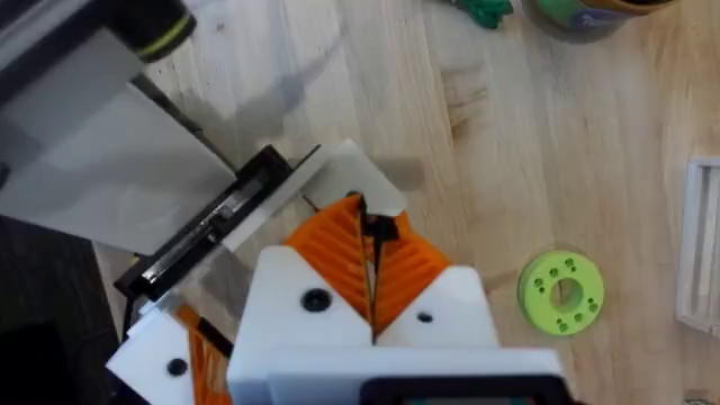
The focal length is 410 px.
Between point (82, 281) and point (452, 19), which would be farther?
point (82, 281)

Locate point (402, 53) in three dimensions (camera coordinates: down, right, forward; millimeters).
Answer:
(-140, 36, 403)

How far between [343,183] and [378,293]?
83mm

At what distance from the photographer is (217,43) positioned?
0.381 meters

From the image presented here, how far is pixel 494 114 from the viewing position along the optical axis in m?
0.420

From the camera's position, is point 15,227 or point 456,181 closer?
point 456,181

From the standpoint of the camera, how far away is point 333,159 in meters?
0.229

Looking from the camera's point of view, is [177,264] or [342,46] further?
[342,46]

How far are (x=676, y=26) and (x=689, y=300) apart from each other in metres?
0.299

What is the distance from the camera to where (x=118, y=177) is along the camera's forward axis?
7.14 inches

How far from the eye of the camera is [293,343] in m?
0.126

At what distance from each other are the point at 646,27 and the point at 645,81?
0.184 ft

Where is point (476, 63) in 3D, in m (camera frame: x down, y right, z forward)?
(-0.133, 0.112, 0.413)

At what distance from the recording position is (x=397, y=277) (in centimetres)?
16.8

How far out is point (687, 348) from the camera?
0.471 m

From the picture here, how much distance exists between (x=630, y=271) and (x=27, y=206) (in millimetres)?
522

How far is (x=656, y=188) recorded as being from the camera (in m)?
0.450

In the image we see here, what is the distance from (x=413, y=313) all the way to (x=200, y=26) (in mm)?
347

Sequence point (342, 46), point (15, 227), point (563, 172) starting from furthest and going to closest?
point (15, 227), point (563, 172), point (342, 46)

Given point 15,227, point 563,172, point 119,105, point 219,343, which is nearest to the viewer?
point 119,105

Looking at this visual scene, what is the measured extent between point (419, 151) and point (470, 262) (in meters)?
0.128

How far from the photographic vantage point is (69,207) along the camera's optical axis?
17.1 cm

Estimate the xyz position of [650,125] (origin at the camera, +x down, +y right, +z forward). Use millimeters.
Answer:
(-76, 308, 443)
